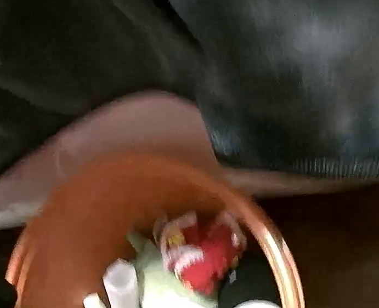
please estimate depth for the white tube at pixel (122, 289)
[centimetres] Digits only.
27.4
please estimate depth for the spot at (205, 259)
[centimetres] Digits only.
24.4
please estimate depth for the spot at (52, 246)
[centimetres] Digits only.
26.2
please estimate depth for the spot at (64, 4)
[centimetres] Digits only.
10.2
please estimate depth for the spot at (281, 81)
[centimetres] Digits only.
9.1
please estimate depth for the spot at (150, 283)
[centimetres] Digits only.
29.2
